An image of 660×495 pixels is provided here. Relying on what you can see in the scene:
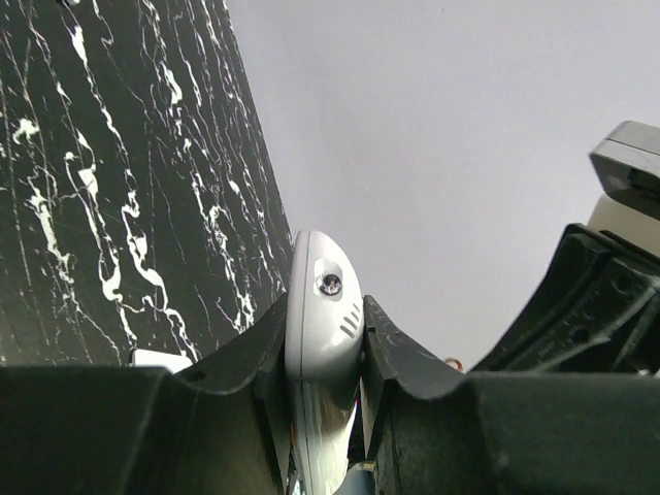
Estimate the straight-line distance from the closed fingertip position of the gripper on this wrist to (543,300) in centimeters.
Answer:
14.0

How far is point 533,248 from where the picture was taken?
714 millimetres

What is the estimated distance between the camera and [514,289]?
73.6 centimetres

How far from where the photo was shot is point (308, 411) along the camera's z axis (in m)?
0.095

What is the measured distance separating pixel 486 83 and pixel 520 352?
0.580 m

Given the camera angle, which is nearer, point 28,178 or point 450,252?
point 28,178

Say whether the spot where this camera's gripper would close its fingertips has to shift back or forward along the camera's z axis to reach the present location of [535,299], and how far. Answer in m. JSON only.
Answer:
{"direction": "forward", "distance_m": 0.076}

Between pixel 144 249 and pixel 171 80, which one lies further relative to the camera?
pixel 171 80

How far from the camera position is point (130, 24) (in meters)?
0.368

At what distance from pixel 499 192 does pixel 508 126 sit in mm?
111

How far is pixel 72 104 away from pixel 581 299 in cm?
34.5

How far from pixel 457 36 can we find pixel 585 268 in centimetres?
58.3

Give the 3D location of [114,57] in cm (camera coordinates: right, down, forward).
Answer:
(-18.3, -16.4, 33.5)

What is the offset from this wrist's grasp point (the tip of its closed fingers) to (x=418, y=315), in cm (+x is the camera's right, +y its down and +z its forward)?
(17.0, 10.4, 62.9)

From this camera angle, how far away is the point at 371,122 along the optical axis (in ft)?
2.325

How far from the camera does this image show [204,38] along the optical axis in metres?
0.529

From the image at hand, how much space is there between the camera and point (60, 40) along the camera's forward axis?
280mm

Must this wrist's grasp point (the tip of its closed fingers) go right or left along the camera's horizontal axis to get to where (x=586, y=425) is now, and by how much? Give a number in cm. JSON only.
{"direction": "right", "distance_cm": 2.2}

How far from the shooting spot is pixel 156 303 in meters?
0.319

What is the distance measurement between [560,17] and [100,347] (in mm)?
763

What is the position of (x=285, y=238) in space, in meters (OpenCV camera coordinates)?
(-0.077, -0.021, 0.672)

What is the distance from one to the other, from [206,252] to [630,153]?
35.6cm

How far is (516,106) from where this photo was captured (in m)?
0.666

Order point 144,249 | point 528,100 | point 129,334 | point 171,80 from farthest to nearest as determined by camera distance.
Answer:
point 528,100 > point 171,80 > point 144,249 > point 129,334

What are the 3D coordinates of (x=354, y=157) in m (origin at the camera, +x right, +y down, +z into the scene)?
(0.041, -0.170, 0.727)

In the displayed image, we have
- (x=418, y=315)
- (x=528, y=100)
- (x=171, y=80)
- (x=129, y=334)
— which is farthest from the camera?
(x=418, y=315)

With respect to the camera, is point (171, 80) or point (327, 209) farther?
point (327, 209)
